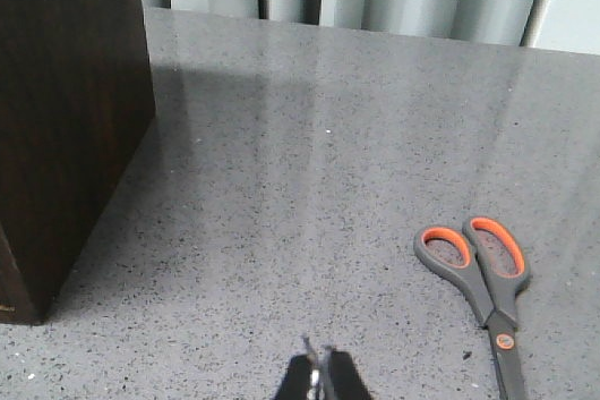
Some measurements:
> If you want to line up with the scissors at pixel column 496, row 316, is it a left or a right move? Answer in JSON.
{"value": "right"}
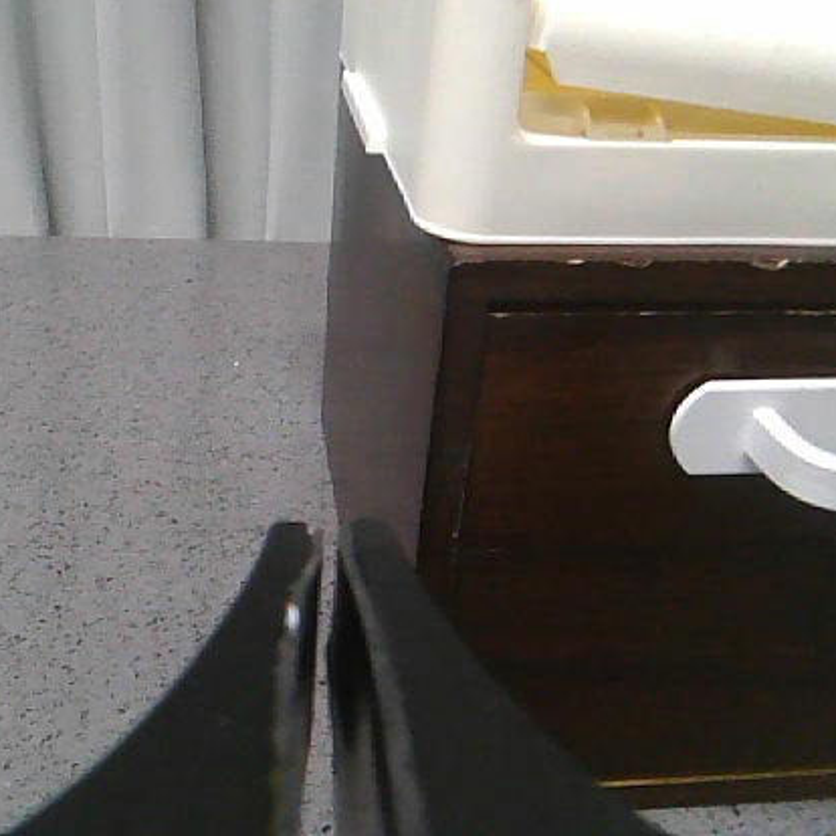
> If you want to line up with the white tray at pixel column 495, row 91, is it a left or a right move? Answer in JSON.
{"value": "right"}
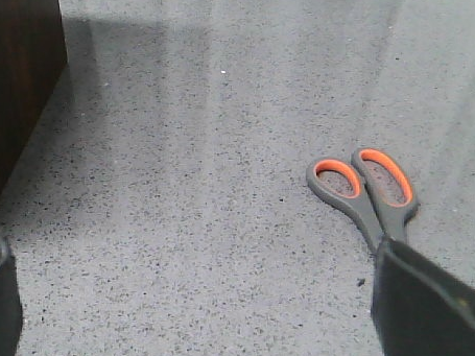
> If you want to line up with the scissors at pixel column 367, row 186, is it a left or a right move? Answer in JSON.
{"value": "right"}
